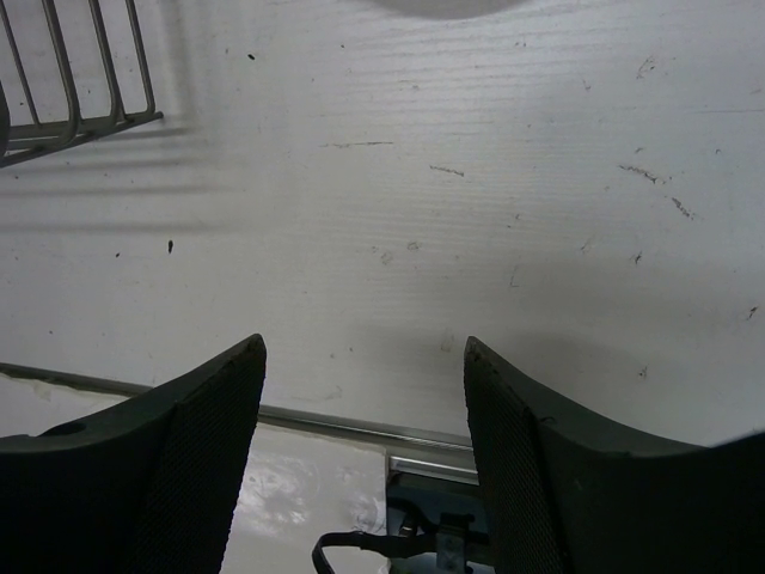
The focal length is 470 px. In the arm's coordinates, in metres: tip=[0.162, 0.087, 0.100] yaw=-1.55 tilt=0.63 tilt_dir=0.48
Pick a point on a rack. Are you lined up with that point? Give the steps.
Rack: at (72, 108)
Where the gripper would land if lowered vertically: (428, 270)
Gap right in the picture ≈ -0.206 m
Gap up in the picture ≈ 0.078 m
Picture right, in the arm's axes = (cos(yaw), sin(yaw)) = (cos(-1.55), sin(-1.55)) = (0.021, -1.000)
Picture up, in the arm's axes = (-sin(yaw), cos(yaw)) = (1.000, 0.021)
Move = gap right × picture right + gap up × picture up = -0.206 × (0.021, -1.000) + 0.078 × (1.000, 0.021) = (0.074, 0.208) m
New position = tip + move = (0.162, 0.087) + (0.074, 0.208) = (0.236, 0.295) m
Length of the move = √(0.074² + 0.208²) = 0.221 m
Lined up (within 0.02 m)? 0.221 ≥ 0.02, so no
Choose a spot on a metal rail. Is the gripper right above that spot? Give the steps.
Metal rail: at (360, 423)
Where the gripper would land if lowered vertically: (428, 270)
Gap right in the picture ≈ -0.038 m
Gap up in the picture ≈ -0.098 m
Picture right, in the arm's axes = (cos(yaw), sin(yaw)) = (cos(-1.55), sin(-1.55)) = (0.021, -1.000)
Picture up, in the arm's axes = (-sin(yaw), cos(yaw)) = (1.000, 0.021)
Move = gap right × picture right + gap up × picture up = -0.038 × (0.021, -1.000) + (-0.098) × (1.000, 0.021) = (-0.099, 0.036) m
New position = tip + move = (0.162, 0.087) + (-0.099, 0.036) = (0.063, 0.123) m
Length of the move = √((-0.099)² + 0.036²) = 0.105 m
Lined up (within 0.02 m)? 0.105 ≥ 0.02, so no
